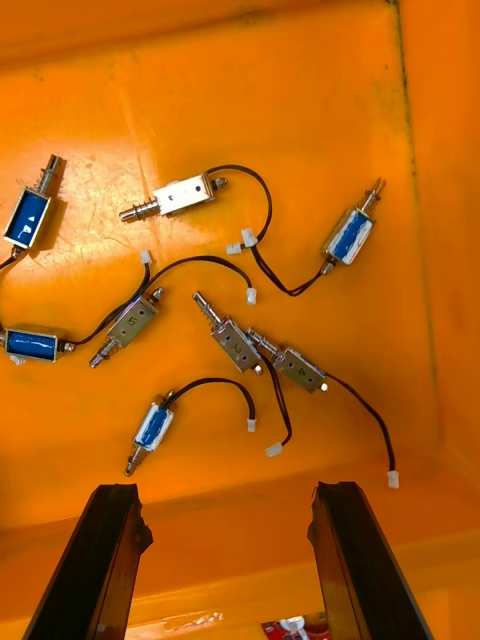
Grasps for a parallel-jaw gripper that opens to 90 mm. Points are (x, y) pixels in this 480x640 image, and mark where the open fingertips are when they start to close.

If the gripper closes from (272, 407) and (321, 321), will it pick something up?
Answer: Yes

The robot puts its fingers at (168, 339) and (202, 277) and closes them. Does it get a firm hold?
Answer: No

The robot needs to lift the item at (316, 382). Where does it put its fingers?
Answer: [[230, 381], [270, 318]]

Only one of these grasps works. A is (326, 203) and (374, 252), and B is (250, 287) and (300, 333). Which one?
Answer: A

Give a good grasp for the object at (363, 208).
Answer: [[214, 242], [370, 273]]

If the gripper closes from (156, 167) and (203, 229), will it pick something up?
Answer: Yes

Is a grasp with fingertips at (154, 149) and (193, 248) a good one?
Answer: Yes

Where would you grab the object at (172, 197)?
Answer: [[163, 167], [185, 231]]

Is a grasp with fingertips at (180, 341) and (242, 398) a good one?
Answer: No

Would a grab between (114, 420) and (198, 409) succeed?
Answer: Yes

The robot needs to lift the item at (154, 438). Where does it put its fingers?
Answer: [[134, 393], [185, 436]]

